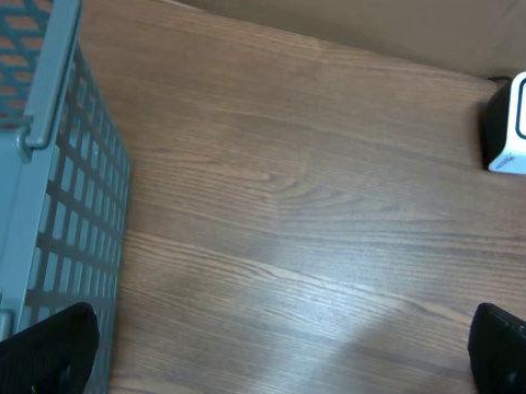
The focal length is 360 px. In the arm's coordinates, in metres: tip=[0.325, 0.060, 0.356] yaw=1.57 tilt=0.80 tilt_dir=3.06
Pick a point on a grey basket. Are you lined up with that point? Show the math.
Grey basket: at (29, 164)
Going straight down, the gripper lands at: (250, 322)
Error right in the picture ~ -0.139 m
Error up in the picture ~ 0.086 m
Picture right, in the arm's axes = (cos(yaw), sin(yaw)) = (cos(1.57), sin(1.57)) = (0.001, 1.000)
Picture up, in the arm's axes = (-sin(yaw), cos(yaw)) = (-1.000, 0.001)
Move = error right * picture right + error up * picture up = -0.139 * (0.001, 1.000) + 0.086 * (-1.000, 0.001) = (-0.086, -0.139) m
Target = tip + move = (0.325, 0.060) + (-0.086, -0.139) = (0.239, -0.079) m
Distance to move = sqrt((-0.086)**2 + (-0.139)**2) = 0.163 m
Lined up (within 0.02 m)? 0.163 >= 0.02, so no
